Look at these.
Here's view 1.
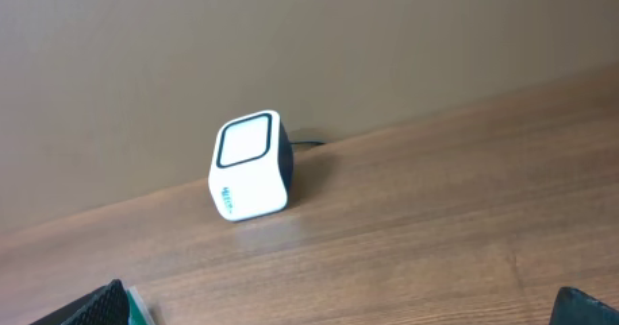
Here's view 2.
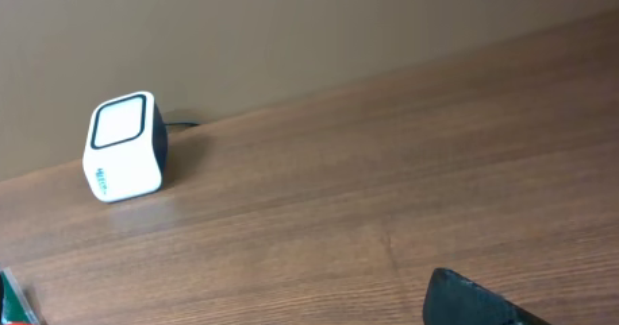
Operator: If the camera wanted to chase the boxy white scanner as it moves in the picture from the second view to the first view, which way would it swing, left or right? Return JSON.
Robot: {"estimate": "right"}
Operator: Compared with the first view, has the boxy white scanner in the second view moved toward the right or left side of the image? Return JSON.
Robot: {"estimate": "left"}
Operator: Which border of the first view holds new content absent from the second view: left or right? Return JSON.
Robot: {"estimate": "left"}
